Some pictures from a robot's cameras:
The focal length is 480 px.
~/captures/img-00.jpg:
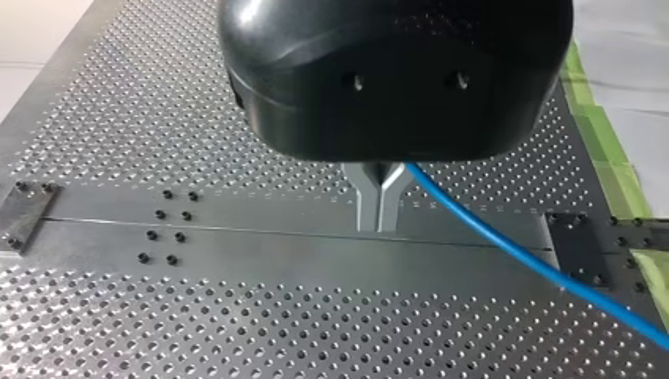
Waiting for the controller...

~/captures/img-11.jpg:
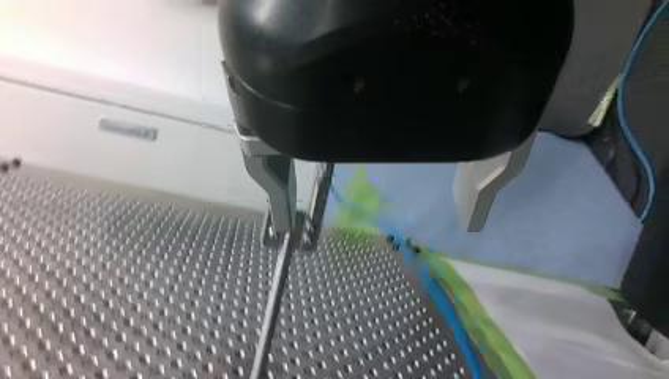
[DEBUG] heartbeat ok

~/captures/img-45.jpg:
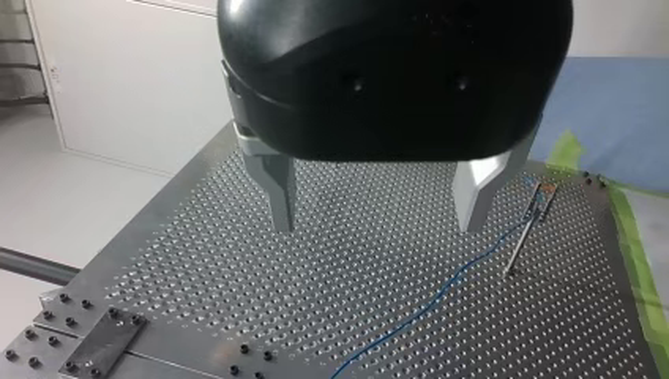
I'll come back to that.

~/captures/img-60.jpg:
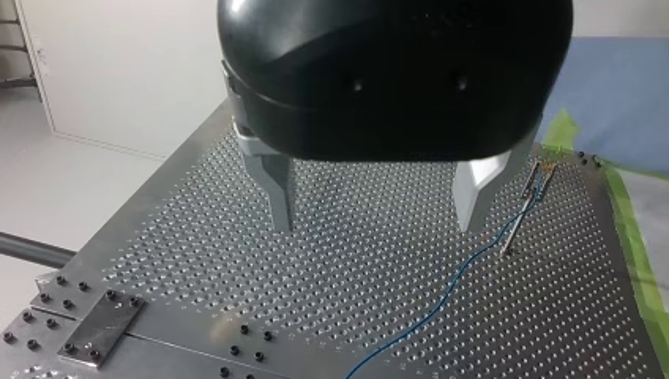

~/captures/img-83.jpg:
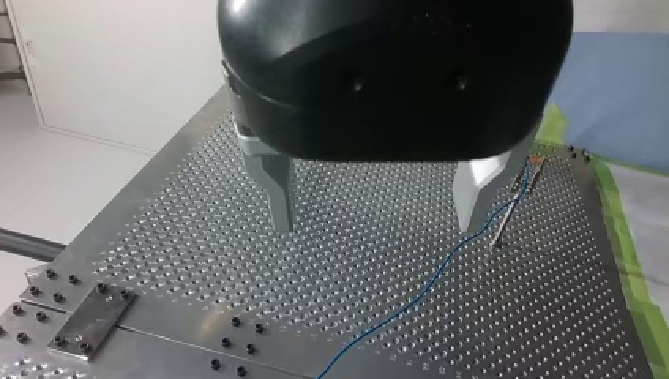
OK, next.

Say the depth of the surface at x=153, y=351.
About 21.6 inches.

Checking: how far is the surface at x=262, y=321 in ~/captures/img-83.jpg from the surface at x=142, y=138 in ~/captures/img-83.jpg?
About 60.2 inches.

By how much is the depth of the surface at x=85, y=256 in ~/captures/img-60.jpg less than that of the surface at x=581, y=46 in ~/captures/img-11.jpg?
18.9 inches.

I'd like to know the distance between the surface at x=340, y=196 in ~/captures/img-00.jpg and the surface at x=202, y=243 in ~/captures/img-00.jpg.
About 6.6 inches.

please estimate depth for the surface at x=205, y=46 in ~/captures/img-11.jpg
About 47.9 inches.

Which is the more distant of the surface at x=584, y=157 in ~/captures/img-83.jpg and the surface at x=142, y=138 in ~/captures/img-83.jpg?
The surface at x=142, y=138 in ~/captures/img-83.jpg.

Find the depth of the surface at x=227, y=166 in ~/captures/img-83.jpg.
About 33.0 inches.

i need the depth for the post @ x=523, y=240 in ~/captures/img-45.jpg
About 29.0 inches.

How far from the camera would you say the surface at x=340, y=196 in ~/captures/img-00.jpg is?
About 22.9 inches.

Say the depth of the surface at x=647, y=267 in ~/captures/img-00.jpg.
About 20.6 inches.

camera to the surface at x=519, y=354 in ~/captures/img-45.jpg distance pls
About 25.2 inches.

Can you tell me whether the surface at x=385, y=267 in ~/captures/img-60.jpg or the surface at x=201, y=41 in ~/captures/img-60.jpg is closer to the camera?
The surface at x=385, y=267 in ~/captures/img-60.jpg.

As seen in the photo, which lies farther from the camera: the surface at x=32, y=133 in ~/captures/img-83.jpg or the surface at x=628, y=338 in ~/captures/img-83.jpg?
The surface at x=32, y=133 in ~/captures/img-83.jpg.

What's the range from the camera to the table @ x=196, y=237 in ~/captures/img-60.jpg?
About 27.8 inches.

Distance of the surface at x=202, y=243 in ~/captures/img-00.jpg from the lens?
About 20.9 inches.

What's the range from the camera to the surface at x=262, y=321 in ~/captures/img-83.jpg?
About 23.6 inches.

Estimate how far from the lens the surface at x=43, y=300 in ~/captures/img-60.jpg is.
About 23.1 inches.

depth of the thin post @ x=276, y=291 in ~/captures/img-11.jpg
About 10.9 inches.

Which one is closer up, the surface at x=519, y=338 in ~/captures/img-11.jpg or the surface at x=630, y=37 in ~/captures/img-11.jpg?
The surface at x=519, y=338 in ~/captures/img-11.jpg.

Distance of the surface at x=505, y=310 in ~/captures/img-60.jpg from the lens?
About 26.5 inches.

